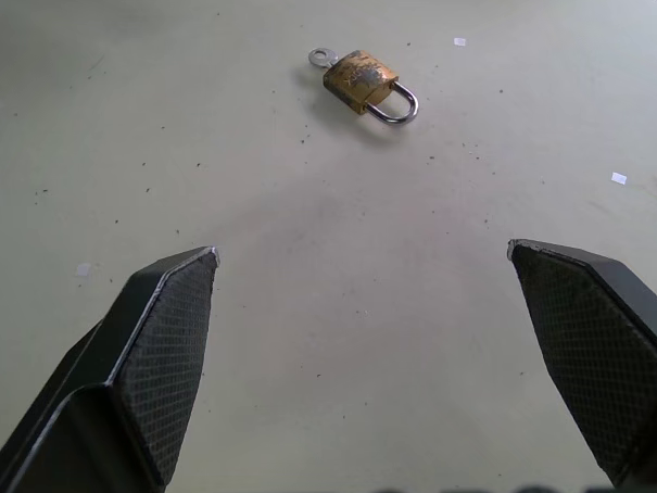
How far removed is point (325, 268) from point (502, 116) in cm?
10.9

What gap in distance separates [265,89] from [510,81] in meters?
0.116

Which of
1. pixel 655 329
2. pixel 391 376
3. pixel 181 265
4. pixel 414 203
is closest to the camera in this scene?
pixel 655 329

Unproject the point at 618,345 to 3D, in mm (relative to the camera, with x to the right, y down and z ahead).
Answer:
(45, 15, 66)

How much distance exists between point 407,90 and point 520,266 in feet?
0.399

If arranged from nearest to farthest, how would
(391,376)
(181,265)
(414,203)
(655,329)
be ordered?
(655,329), (181,265), (391,376), (414,203)

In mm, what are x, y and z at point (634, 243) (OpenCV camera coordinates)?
(119, -1, 166)

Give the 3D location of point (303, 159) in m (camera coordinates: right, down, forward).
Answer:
(-0.011, -0.037, 0.182)

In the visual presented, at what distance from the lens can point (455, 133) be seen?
18.8 cm

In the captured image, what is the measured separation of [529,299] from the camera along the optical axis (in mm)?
96

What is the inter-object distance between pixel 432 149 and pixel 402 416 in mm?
111

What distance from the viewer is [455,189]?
17.6cm

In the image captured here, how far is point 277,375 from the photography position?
136 mm

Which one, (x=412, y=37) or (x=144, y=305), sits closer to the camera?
(x=144, y=305)

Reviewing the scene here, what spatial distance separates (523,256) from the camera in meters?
0.096

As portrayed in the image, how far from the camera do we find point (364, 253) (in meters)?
0.163

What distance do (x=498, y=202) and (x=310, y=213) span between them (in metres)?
0.076

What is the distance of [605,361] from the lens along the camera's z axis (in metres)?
0.069

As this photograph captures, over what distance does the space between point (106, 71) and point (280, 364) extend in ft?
0.529

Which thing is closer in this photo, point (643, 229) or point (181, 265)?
point (181, 265)

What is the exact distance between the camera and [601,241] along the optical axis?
6.53 inches

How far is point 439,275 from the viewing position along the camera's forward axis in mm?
156

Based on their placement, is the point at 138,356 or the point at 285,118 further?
the point at 285,118
